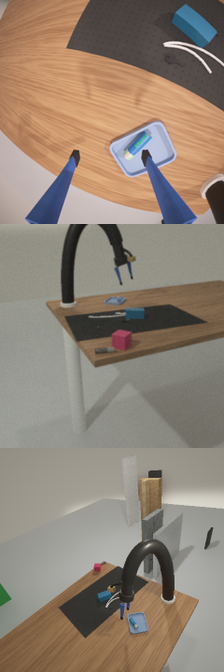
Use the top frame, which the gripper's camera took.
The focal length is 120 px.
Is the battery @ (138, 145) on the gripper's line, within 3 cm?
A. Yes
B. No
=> B
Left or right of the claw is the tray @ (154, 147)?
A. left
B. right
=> B
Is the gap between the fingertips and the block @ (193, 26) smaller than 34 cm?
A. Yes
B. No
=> A
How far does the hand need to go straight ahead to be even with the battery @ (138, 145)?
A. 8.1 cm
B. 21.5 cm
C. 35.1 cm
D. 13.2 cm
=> A
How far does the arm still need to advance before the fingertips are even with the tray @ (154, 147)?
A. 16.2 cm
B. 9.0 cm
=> B
